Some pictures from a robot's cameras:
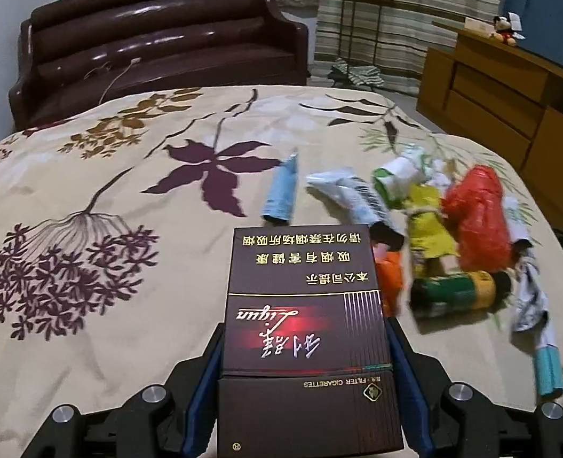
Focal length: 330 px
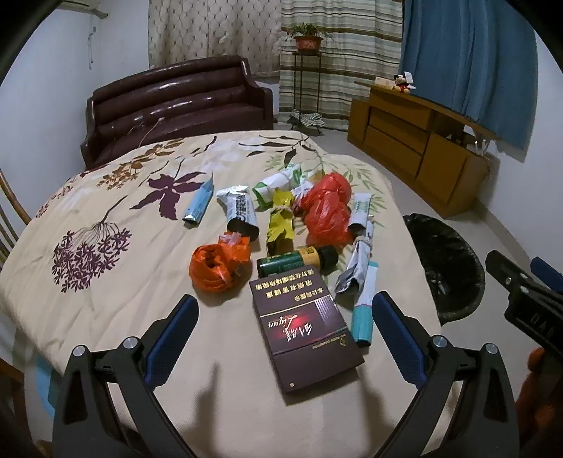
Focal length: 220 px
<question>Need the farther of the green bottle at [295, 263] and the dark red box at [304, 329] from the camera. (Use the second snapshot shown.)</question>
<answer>the green bottle</answer>
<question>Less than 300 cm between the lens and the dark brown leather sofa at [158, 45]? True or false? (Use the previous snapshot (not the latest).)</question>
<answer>true</answer>
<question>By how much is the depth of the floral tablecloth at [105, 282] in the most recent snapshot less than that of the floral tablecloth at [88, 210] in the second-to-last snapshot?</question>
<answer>8 cm</answer>
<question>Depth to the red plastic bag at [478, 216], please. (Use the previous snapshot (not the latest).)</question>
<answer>19 cm</answer>
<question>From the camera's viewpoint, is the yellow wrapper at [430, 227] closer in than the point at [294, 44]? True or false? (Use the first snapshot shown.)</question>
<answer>true</answer>
